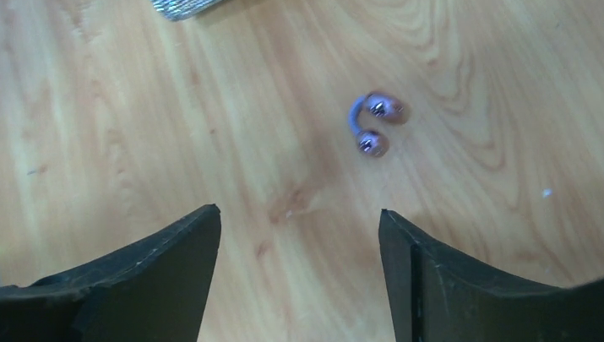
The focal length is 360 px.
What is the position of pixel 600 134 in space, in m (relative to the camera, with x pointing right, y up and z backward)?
(0.118, 0.014, -0.138)

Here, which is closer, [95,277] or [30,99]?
[95,277]

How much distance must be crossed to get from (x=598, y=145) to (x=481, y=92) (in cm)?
4.9

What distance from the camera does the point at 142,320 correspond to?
0.271 ft

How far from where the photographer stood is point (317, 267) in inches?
7.37

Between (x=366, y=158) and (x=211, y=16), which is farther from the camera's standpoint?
(x=211, y=16)

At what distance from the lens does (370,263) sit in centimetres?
17.5

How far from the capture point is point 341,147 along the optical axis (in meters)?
0.185

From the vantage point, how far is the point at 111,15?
266 millimetres

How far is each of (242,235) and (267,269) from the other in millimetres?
24

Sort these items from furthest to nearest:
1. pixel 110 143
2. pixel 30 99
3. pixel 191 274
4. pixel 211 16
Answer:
pixel 30 99
pixel 110 143
pixel 211 16
pixel 191 274

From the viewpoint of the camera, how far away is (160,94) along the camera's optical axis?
0.792 feet

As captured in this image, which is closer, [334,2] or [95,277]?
[95,277]

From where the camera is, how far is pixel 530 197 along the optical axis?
148mm

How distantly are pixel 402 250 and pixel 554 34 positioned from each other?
0.118 metres

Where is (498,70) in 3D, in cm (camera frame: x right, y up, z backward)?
(8.6, 4.4, -15.5)

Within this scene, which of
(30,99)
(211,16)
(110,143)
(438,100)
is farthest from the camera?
(30,99)

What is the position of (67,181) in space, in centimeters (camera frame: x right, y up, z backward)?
(-17.8, -0.8, -27.8)

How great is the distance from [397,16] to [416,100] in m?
0.043

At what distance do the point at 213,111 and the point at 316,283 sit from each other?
0.385 ft

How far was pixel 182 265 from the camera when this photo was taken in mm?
108

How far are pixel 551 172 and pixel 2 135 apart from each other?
0.402 m

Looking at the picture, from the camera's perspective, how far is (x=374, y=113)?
166 mm
